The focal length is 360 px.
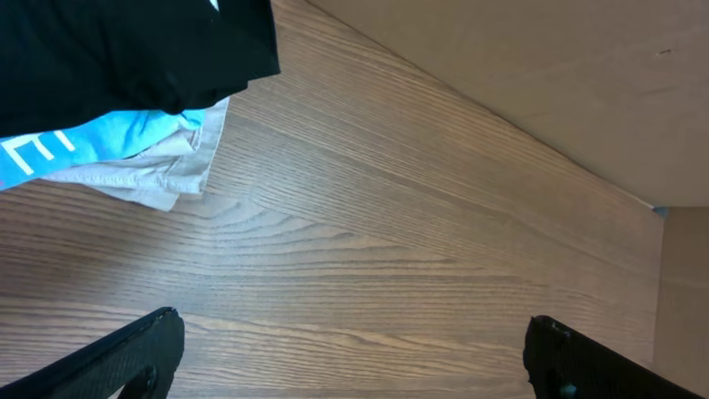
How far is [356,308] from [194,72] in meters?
0.344

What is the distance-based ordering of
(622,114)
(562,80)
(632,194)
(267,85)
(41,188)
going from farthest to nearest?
(632,194) > (622,114) > (562,80) > (267,85) > (41,188)

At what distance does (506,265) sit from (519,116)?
0.831ft

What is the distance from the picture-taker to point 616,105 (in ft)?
1.649

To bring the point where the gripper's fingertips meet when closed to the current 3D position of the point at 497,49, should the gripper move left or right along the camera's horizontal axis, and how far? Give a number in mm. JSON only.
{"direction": "right", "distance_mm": 173}

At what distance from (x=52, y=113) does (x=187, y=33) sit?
9.3 centimetres

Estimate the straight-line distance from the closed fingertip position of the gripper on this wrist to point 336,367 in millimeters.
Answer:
391

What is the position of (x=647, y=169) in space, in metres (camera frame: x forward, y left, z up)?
(0.704, -0.577, 0.063)

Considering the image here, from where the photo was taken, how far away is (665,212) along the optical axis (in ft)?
3.151

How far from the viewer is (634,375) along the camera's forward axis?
0.203 ft

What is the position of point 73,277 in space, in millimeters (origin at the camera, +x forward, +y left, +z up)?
(312, 248, -67)

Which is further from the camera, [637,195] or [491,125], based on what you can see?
[637,195]

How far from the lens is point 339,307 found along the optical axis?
0.449m

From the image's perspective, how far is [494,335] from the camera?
0.600m

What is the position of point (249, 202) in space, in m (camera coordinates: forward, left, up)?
(0.393, 0.116, -0.001)

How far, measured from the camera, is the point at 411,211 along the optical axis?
1.676 ft

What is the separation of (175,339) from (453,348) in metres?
0.533

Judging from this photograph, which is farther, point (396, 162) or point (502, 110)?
point (502, 110)

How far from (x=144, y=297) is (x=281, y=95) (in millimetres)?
254

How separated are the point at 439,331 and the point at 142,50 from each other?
0.501m

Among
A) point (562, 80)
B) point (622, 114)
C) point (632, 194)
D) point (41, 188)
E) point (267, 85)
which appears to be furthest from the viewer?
point (632, 194)

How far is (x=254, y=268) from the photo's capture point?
1.293 feet

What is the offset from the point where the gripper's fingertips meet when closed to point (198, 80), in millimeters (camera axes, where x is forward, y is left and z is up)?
(116, 92, 105)

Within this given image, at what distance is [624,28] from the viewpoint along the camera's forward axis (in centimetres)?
35.0

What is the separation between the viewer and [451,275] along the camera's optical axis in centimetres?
54.9

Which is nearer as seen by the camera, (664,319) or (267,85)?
(267,85)

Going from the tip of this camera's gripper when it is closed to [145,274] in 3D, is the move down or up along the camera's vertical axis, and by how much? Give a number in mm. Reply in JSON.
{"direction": "down", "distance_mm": 36}
